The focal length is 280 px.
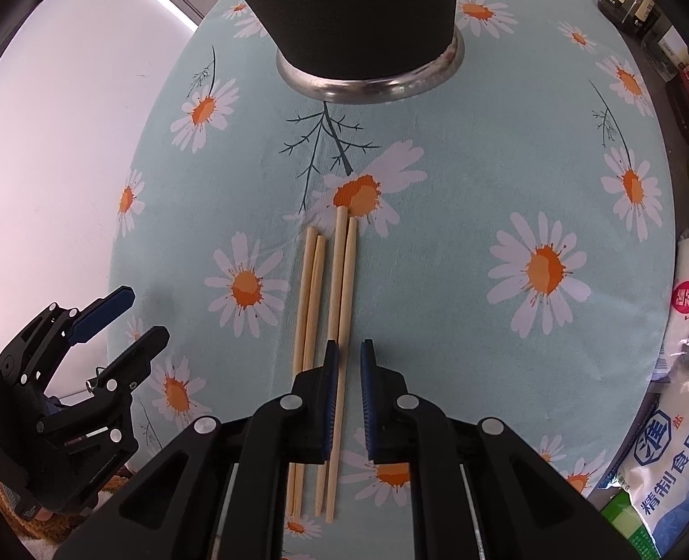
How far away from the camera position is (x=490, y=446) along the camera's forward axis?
2.17 inches

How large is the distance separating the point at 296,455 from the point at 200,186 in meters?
0.16

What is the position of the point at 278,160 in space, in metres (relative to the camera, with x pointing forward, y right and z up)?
(0.138, -0.036, 0.065)

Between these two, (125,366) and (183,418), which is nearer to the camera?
(125,366)

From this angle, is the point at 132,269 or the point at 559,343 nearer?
the point at 559,343

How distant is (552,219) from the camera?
0.11 m

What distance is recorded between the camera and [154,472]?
0.04 m

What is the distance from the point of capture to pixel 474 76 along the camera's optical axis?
0.11 m

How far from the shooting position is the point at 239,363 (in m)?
0.15

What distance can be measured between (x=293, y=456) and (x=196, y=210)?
0.15 metres

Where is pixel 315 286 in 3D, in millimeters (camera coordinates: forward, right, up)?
(132, -14, -3)

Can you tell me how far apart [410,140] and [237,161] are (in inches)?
3.86

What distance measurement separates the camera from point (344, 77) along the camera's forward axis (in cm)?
11.7

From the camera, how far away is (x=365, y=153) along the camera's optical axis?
12.7 centimetres

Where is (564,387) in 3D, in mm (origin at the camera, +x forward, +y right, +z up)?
(105, 118, -58)

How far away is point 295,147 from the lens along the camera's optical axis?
0.14 metres

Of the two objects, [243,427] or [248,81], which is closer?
[243,427]

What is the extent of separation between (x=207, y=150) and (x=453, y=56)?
0.16m

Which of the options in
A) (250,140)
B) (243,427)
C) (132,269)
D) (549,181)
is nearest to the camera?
(243,427)

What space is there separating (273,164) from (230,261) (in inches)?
2.31

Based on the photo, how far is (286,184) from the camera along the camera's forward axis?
137mm

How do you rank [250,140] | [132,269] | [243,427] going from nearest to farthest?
[243,427] < [250,140] < [132,269]

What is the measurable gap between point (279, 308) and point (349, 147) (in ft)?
0.29
